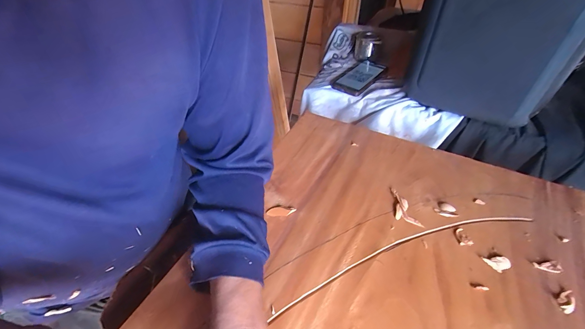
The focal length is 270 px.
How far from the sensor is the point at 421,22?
541 millimetres

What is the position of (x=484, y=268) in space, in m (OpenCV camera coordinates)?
(0.239, 0.129, 0.336)

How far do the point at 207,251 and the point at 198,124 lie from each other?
0.14 metres

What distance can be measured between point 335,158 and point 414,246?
0.19m

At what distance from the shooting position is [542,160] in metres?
0.54

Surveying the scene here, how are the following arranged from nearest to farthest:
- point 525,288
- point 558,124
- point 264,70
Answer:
point 264,70 → point 525,288 → point 558,124

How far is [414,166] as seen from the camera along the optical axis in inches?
17.90

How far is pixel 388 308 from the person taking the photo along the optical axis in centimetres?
30.8

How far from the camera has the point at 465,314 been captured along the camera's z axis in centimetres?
29.9

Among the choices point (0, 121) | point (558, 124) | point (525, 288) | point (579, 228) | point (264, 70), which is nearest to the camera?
point (0, 121)

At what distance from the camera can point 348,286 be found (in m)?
0.32

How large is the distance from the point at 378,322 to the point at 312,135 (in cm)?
33.2

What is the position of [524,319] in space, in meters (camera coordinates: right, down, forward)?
(0.253, 0.168, 0.294)

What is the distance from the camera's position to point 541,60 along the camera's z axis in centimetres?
43.9

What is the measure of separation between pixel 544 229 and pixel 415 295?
0.22 meters

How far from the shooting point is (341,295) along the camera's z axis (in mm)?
317

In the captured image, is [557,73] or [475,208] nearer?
[475,208]

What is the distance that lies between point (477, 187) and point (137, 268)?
0.52 meters

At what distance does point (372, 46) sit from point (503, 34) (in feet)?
0.94

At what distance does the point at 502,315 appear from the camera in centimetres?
29.7

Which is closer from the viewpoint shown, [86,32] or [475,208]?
[86,32]

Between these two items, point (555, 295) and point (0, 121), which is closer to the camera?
point (0, 121)

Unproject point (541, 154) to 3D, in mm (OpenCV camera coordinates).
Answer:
(490, -19, 532)
